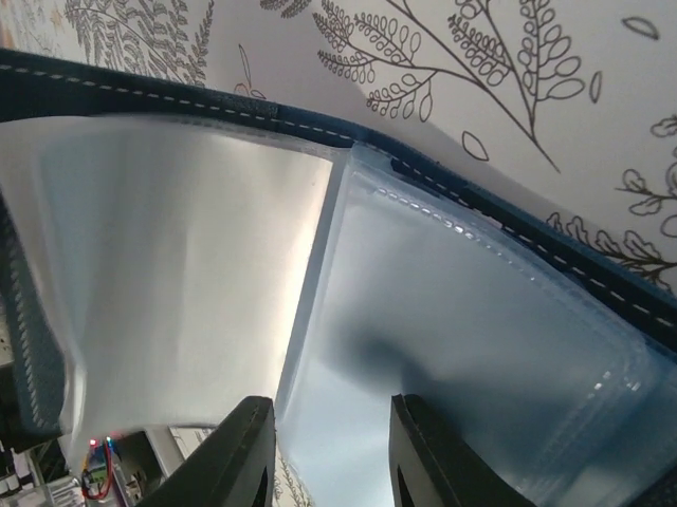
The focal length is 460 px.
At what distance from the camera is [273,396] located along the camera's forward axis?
135 mm

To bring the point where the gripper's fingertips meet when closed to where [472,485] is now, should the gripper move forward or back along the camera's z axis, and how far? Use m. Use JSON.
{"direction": "back", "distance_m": 0.037}

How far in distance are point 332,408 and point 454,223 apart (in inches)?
2.54

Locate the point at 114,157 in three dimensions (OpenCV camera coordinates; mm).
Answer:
(-44, -19, 89)

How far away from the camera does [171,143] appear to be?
0.298 feet

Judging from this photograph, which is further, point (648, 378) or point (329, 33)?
point (329, 33)

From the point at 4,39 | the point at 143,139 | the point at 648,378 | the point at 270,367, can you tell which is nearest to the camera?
the point at 648,378

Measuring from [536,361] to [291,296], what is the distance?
0.196 feet

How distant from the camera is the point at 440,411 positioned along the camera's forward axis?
0.299 feet

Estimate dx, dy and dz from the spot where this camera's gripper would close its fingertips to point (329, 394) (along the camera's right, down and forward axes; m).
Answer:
(-0.002, 0.002, 0.023)

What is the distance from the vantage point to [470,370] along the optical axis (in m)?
0.084

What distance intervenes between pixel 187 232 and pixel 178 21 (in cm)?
8.4

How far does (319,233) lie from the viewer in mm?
104

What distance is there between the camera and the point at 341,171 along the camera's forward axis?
0.098 metres

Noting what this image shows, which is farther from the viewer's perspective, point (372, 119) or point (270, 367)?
point (270, 367)

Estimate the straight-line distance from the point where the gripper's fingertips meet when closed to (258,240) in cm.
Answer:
4.4

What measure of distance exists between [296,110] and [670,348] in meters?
0.081

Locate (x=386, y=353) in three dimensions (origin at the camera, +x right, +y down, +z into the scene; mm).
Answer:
(10, 22, 99)

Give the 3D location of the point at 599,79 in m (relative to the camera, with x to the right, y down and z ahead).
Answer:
(0.036, -0.024, 0.062)

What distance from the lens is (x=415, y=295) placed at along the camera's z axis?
0.292ft

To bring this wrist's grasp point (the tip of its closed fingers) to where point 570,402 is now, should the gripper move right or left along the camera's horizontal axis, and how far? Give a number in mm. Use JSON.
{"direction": "right", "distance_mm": 36}

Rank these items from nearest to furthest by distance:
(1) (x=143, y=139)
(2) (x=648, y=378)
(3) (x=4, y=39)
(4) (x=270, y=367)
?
1. (2) (x=648, y=378)
2. (1) (x=143, y=139)
3. (4) (x=270, y=367)
4. (3) (x=4, y=39)

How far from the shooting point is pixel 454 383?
0.286ft

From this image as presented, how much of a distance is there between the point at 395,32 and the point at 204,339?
0.282 feet

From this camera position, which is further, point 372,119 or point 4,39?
point 4,39

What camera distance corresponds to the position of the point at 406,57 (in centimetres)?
8.4

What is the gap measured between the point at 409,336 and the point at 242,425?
0.037 m
